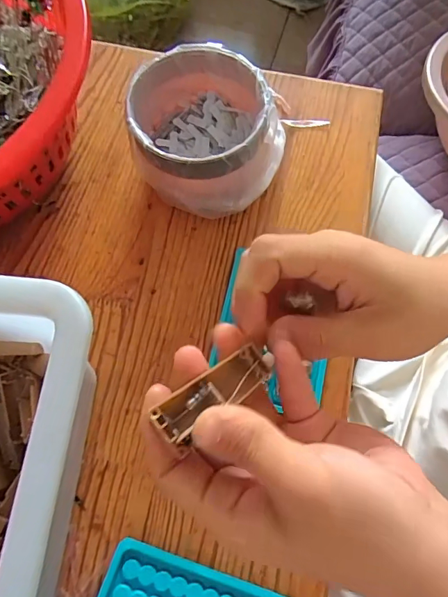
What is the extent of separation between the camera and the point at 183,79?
0.383 meters

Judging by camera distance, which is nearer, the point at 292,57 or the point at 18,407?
the point at 18,407

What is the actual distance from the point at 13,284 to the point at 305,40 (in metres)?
1.158

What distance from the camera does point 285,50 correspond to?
1.116 metres

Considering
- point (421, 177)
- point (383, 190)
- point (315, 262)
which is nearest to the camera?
point (315, 262)

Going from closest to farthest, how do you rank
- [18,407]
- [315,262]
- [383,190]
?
[315,262] → [18,407] → [383,190]

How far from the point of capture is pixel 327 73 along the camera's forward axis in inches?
24.19

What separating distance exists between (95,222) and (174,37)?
3.168 ft

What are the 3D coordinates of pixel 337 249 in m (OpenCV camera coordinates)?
(0.047, -0.021, 0.173)

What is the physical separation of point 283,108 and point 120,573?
427mm

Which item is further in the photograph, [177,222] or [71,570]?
[177,222]

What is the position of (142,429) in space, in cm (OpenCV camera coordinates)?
(-6.3, 10.2, 35.3)

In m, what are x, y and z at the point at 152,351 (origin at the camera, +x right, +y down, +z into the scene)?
(-0.059, 0.044, 0.372)

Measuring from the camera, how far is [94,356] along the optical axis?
0.369 m

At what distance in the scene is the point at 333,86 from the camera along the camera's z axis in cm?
43.9

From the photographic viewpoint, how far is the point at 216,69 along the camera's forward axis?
37.2cm

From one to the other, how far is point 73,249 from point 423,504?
0.346m

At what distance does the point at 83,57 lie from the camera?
13.74 inches

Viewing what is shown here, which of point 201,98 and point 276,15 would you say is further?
point 276,15

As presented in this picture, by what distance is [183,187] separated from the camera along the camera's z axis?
36.9 cm

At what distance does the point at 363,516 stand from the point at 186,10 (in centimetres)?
126.7

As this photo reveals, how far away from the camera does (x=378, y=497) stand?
14.8 centimetres

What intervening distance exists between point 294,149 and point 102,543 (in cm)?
37.7
